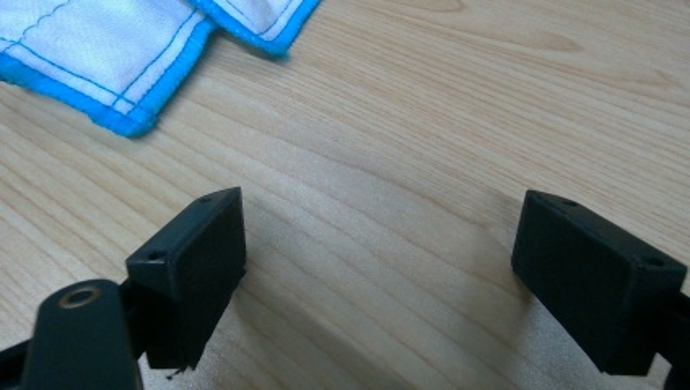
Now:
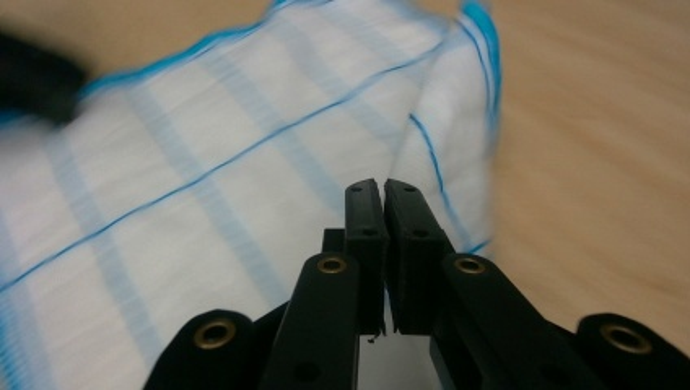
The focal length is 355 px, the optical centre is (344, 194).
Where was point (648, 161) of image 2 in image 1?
out of view
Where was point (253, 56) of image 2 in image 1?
out of view
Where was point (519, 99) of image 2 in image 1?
out of view
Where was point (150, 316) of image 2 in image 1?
out of view
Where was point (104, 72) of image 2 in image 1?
out of view
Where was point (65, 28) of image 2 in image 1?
out of view
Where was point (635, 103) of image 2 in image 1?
out of view
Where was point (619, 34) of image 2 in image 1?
out of view
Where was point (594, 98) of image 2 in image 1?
out of view
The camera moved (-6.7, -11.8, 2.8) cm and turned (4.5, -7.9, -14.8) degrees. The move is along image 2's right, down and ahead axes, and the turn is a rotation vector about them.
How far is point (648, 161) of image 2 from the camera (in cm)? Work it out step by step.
Same point in image 1: out of view, so can't triangulate
Depth by eye ≈ 17.6 cm
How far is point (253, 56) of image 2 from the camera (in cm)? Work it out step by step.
Same point in image 1: out of view, so can't triangulate
Depth by eye ≈ 21.8 cm
